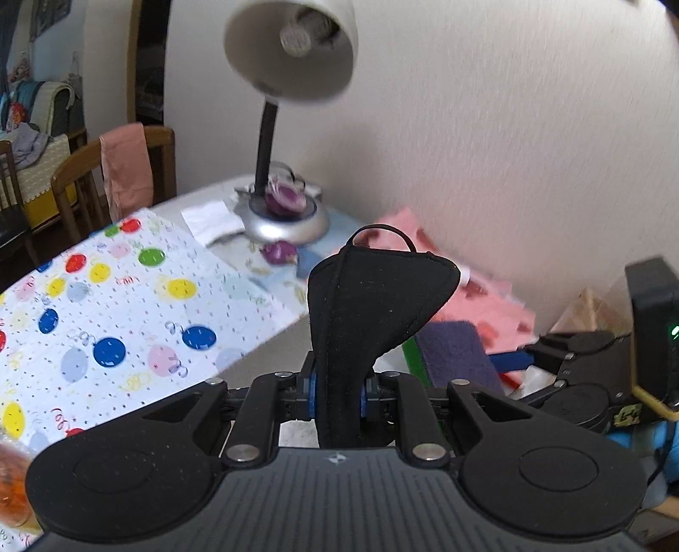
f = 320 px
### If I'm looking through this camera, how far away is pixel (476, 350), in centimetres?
22.7 centimetres

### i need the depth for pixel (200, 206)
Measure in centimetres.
53.6 centimetres

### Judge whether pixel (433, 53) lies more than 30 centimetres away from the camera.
Yes

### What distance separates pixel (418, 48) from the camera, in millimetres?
411 millimetres

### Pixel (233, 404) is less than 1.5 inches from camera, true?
No

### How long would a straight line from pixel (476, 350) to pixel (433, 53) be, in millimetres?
466 millimetres

